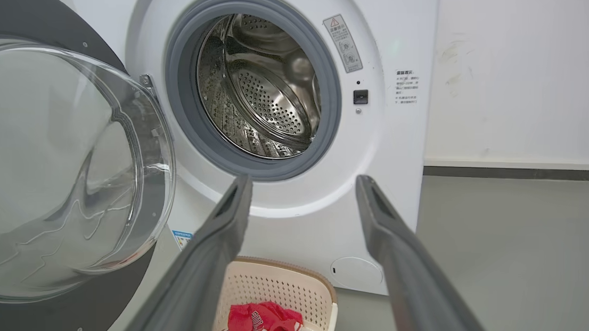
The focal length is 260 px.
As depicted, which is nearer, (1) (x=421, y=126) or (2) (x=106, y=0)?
(1) (x=421, y=126)

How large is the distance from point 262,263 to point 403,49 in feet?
1.603

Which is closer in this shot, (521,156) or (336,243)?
(336,243)

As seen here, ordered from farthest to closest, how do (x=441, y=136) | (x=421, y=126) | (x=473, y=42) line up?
(x=441, y=136) > (x=473, y=42) > (x=421, y=126)

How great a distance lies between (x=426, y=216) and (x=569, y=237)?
37.1cm

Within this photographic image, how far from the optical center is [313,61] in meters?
0.406

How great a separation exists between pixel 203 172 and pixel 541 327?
2.601 ft

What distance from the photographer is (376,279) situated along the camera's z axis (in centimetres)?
57.5

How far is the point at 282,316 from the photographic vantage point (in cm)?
58.1

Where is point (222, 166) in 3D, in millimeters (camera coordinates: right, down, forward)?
(-157, 2, 572)

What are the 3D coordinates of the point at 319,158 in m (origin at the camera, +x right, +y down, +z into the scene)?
(0.046, -0.013, 0.492)

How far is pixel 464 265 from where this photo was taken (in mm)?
666

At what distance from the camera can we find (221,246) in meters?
0.083

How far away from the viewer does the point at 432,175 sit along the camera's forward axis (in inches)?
40.32

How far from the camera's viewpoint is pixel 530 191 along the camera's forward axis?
0.868 meters

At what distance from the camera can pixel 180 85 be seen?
20.41 inches

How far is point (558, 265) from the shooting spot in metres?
0.617

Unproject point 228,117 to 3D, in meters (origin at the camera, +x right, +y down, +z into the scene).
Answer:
(-0.202, -0.148, 0.812)

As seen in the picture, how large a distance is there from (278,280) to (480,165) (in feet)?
2.762

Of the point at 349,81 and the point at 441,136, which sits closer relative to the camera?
the point at 349,81

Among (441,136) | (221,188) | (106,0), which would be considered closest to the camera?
(106,0)

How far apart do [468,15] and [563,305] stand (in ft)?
2.612

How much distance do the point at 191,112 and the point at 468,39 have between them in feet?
2.742
